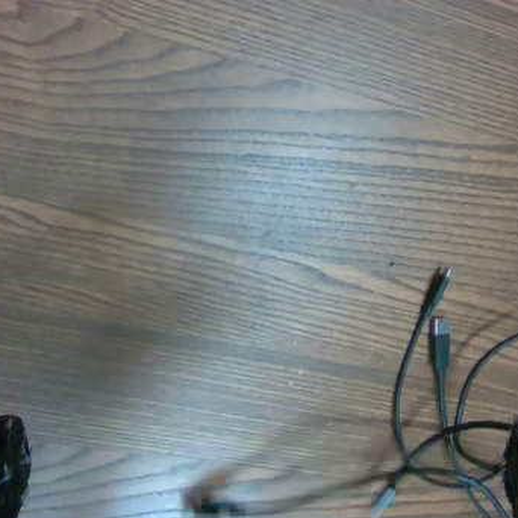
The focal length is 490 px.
Distance from the fingertips to the small thin connector at (x=383, y=499): 34.7 centimeters.
